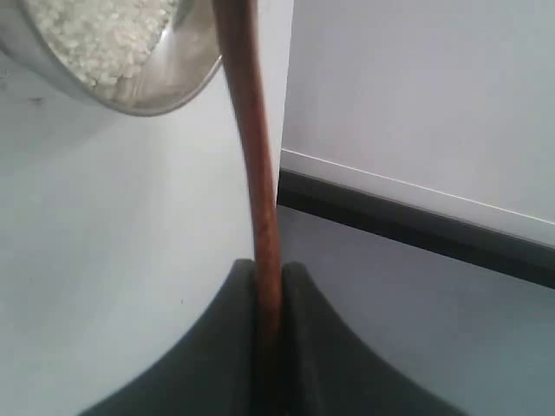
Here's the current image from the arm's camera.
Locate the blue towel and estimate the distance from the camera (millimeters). Blue towel not visible
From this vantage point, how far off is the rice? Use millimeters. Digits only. 161
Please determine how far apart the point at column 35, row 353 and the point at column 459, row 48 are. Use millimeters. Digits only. 734
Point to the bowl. column 186, row 73
